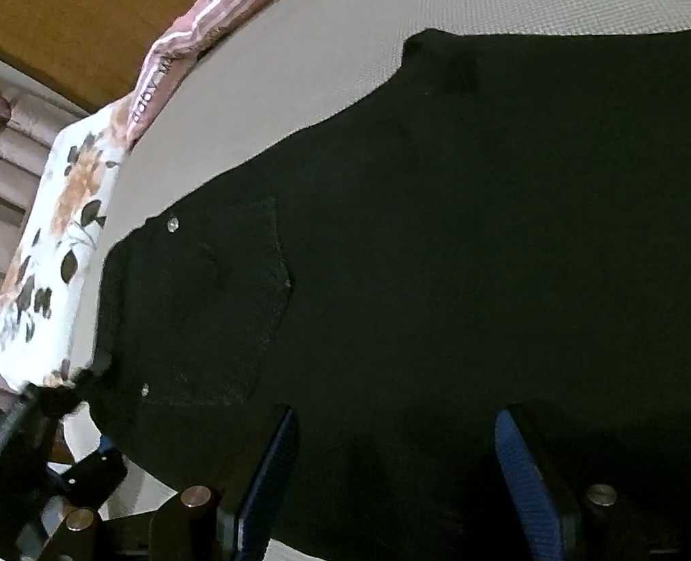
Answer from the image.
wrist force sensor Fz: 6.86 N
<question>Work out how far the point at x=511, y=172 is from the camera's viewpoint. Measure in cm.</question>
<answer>14.0 centimeters</answer>
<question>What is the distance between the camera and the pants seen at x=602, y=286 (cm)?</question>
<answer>11.0 centimeters</answer>
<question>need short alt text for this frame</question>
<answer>Gripper over dark pants laid out flat</answer>
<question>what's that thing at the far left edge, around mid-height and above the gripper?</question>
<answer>It's a white fabric item with an orange and dark floral print, probably a pillow.</answer>
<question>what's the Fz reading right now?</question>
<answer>The wrist force sensor reads 6.86 N on Fz.</answer>
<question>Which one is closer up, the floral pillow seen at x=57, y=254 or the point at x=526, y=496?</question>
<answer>The point at x=526, y=496</answer>
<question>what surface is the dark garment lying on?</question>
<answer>a light grey woven fabric surface</answer>
